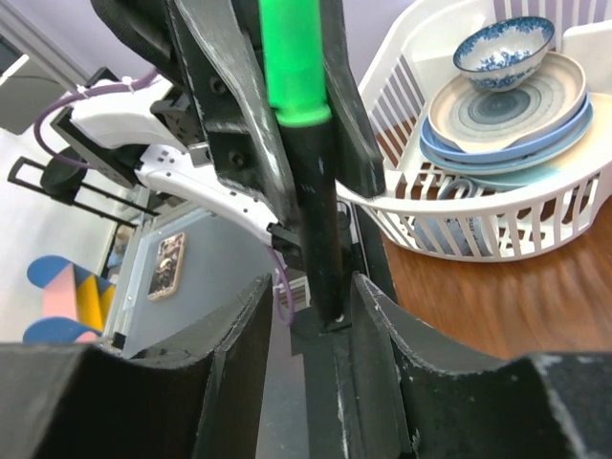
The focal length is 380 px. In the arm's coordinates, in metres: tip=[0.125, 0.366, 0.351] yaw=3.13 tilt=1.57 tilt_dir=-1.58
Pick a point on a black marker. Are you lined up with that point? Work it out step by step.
Black marker: pixel (321, 224)
Spot straight below the gripper: (474, 439)
Offset right in the image ≈ 0.023 m, after correcting for the viewing angle (in raw pixels, the point is left of the landing spot)
Offset up in the image ≈ -0.006 m, after correcting for the viewing angle (in raw pixels, the point is above the landing spot)
Image right, in the arm's axes = (cos(yaw), sin(yaw)) = (cos(3.13), sin(3.13)) = (-1.000, 0.012)
Image up, in the arm's axes = (-sin(yaw), cos(yaw)) = (-0.012, -1.000)
Move = offset right * image right + offset up * image up = 0.023 * (-1.000, 0.012) + (-0.006) * (-0.012, -1.000) = (-0.023, 0.006) m
Goal = tip + move = (0.125, 0.366) + (-0.023, 0.006) = (0.102, 0.372) m
Length of the move = sqrt((-0.023)^2 + 0.006^2) = 0.024 m
Lined up (within 0.02 m)? 0.024 >= 0.02, so no
